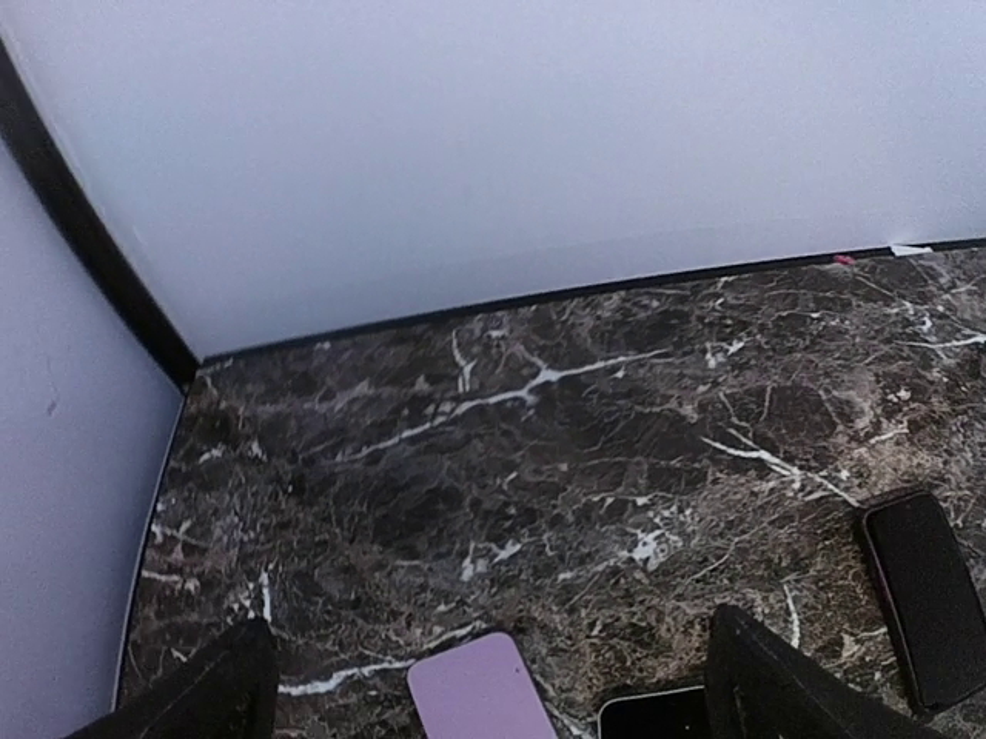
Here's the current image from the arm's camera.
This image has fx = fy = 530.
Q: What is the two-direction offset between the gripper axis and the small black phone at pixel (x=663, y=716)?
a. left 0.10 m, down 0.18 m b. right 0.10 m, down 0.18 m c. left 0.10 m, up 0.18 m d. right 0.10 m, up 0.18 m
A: b
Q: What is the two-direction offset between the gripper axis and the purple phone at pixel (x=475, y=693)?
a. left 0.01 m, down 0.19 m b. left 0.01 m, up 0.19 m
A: a
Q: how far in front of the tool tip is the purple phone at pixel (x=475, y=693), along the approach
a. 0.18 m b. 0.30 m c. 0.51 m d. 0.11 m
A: d
